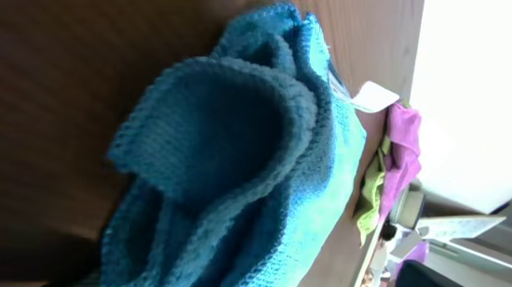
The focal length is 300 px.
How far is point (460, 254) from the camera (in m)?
2.584
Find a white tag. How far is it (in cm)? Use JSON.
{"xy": [371, 98], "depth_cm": 13.5}
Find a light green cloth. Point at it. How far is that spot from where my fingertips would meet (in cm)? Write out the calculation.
Where the fingertips would meet: at (247, 274), depth ≈ 9.5 cm
Light green cloth: at (370, 200), depth ≈ 47.1 cm
Forward = object depth − fingertip depth = 47.1 − 9.5 = 37.6 cm
Right of the fingertips ≈ 18.7 cm
Down from the fingertips ≈ 1.7 cm
Straight-line distance = √(forward² + right² + down²) = √(37.6² + 18.7² + 1.7²) = 42.0 cm
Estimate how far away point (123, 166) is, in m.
0.080
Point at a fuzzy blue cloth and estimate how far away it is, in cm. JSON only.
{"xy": [239, 142], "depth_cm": 8.3}
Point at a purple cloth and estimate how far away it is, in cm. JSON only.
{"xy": [402, 163], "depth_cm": 47.8}
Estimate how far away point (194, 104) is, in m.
0.080
